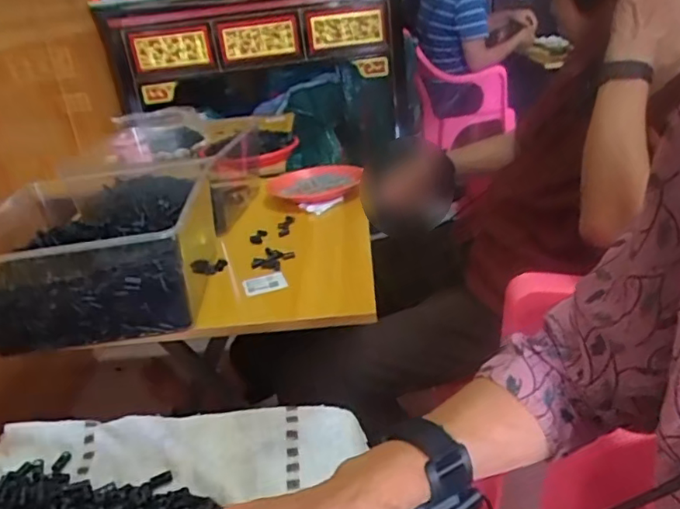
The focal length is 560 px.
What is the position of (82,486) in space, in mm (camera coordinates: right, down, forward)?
(-222, 200, 488)

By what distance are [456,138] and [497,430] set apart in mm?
2065

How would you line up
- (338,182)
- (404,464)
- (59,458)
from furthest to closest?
(338,182) → (59,458) → (404,464)

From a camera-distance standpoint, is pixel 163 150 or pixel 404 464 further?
pixel 163 150

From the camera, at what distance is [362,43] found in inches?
76.09

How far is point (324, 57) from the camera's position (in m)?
1.951

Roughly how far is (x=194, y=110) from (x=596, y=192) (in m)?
1.282

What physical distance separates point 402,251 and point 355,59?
113.5 centimetres

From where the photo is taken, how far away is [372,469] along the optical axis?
0.353 m

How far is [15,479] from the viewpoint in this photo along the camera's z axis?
48.4 centimetres

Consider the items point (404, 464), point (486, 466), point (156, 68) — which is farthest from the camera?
point (156, 68)

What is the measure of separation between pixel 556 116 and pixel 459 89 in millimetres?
1376

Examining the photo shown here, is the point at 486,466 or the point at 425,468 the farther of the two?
the point at 486,466

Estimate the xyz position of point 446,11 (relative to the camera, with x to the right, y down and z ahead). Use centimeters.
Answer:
(40.2, -91.6, 212.5)

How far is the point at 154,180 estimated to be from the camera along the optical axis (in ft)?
3.512

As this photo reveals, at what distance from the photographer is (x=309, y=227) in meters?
1.008

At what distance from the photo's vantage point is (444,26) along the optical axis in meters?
2.116

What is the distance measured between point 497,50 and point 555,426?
2.113 metres

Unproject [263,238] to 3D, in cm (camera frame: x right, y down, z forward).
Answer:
(-12.8, -2.7, 94.8)

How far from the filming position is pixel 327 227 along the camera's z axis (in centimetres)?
103.2

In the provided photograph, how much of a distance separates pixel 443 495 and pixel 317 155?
1.869 m

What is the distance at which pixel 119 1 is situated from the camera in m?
1.655
